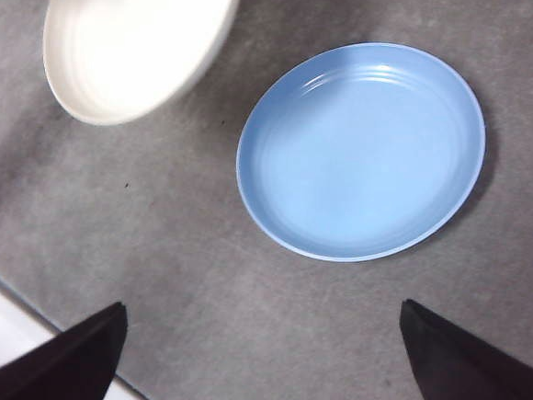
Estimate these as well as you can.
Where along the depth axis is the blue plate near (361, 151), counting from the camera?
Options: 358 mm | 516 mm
358 mm
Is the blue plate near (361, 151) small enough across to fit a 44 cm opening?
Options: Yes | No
Yes
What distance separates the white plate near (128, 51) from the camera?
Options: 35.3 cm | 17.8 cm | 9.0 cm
35.3 cm
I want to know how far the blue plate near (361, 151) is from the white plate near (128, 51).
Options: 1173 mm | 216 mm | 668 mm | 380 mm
216 mm
